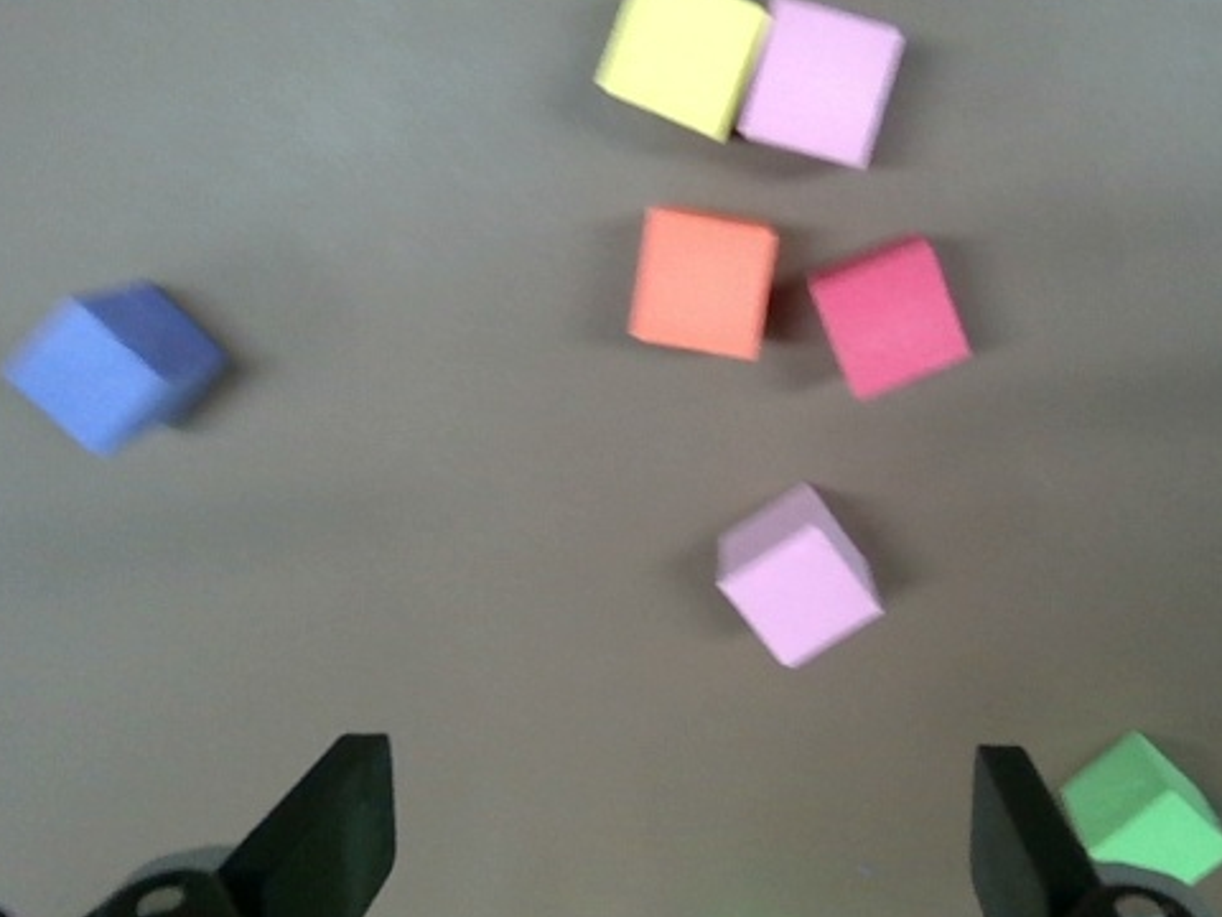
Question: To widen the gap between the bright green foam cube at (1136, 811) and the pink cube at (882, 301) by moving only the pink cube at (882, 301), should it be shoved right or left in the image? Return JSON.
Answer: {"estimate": "left"}

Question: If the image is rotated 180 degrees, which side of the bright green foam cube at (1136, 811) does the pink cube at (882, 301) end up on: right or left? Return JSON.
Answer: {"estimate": "right"}

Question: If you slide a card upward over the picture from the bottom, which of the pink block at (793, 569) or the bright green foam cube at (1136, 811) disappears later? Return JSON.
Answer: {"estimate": "the pink block"}

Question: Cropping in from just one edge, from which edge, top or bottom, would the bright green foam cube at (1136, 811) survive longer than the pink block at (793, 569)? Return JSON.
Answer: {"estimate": "top"}

